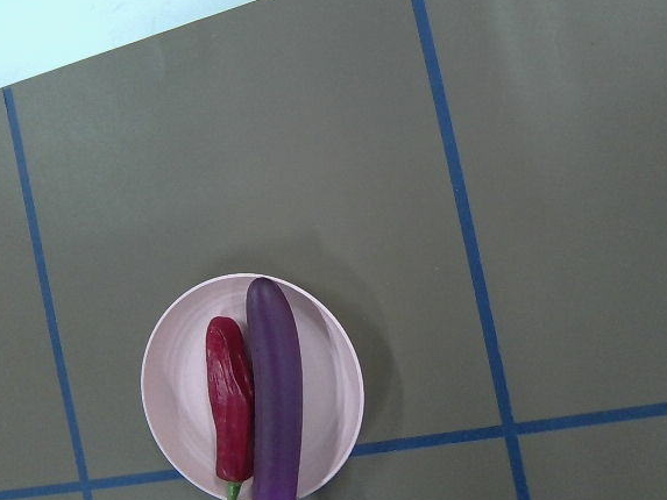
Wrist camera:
Of the point at (659, 469) and the point at (168, 119), which one is farther from the camera?

The point at (168, 119).

What's the depth to the point at (375, 147) (m)?

Around 0.454 meters.

Camera-to-point at (501, 442) range (m)?

Around 0.439 meters.

For this image, determine the depth of the point at (532, 135). Measure in m.

Around 0.424 meters.

Estimate the camera's range to the point at (303, 431). Measure in m.

Around 0.472 meters.

I'd like to know the distance between the point at (561, 377) and the point at (501, 442). Measure in m.

Around 0.072 meters.

